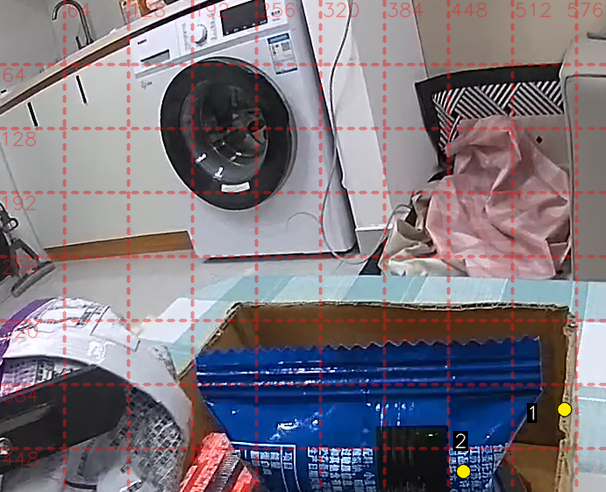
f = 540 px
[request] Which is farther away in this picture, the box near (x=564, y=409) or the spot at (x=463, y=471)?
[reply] the box near (x=564, y=409)
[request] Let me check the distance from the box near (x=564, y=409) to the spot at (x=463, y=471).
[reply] roughly 11.1 cm
